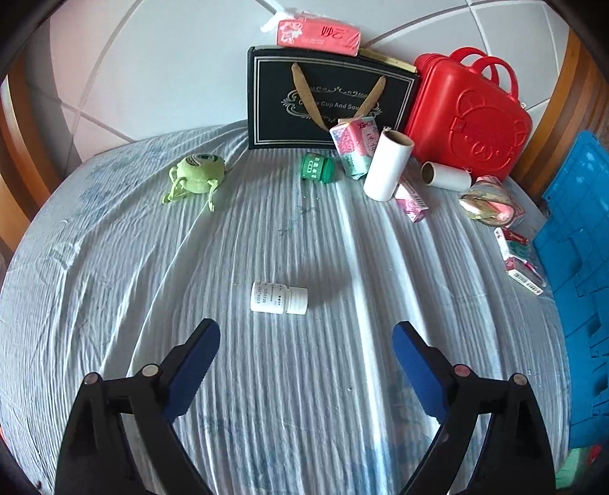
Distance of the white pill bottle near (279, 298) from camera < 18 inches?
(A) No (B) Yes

(B)

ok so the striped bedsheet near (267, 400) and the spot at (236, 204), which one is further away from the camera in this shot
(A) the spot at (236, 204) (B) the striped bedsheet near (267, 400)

(A)

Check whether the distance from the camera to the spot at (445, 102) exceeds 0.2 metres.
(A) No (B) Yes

(B)

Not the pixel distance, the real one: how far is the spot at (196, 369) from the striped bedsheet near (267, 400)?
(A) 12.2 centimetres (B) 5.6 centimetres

(A)

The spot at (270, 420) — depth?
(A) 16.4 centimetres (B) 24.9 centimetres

(A)

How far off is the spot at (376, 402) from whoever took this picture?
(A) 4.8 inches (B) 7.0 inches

(B)

